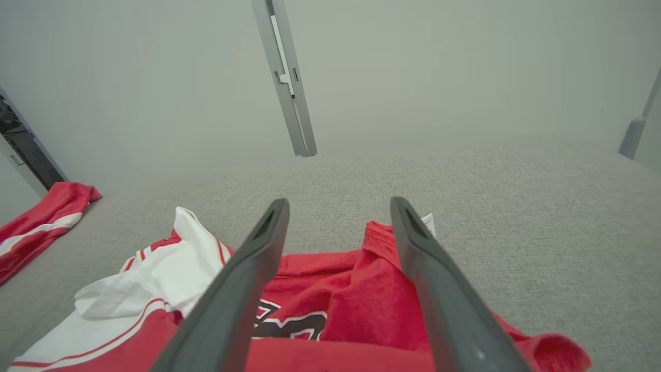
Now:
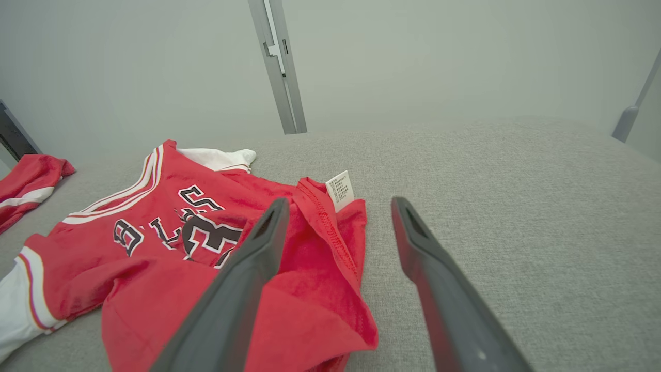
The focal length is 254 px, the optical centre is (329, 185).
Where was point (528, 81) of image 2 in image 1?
[531, 98]
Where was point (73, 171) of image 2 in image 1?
[99, 197]
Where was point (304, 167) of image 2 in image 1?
[317, 191]
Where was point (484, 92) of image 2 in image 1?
[488, 110]
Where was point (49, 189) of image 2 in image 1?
[78, 214]
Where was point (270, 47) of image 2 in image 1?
[281, 76]
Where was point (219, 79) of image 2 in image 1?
[233, 106]
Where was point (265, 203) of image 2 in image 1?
hidden
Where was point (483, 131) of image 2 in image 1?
[487, 151]
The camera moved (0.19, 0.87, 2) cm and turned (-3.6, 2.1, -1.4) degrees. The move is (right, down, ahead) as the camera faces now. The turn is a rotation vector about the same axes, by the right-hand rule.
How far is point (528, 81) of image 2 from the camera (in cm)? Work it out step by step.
Match in image 1: (531, 98)
Lens distortion: small
Corrected for the turn = (531, 98) rotated by (3.6, -2.1, 1.4) degrees = (523, 87)
Parallax in y = 87 - 81 = 6 px, too small to triangulate
Depth ≈ 66.0 cm
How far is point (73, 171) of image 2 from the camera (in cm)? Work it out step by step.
Match in image 1: (99, 197)
Lens distortion: too large to triangulate
Depth ≈ 47.6 cm
